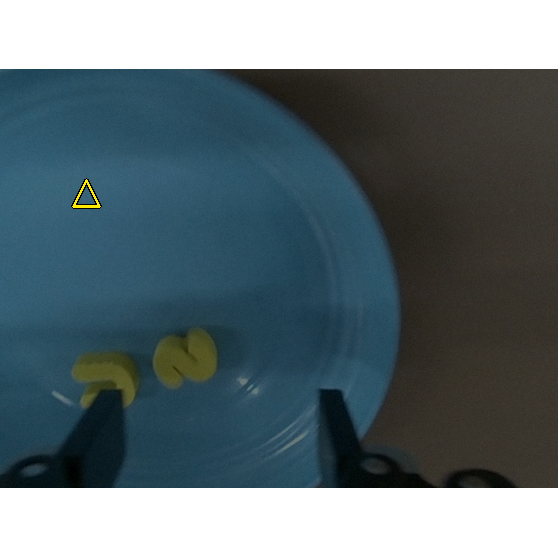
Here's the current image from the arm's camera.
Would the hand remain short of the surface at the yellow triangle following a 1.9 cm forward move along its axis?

Yes

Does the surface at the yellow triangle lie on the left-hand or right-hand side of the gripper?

Left

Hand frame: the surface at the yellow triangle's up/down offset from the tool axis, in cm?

6.7 cm up

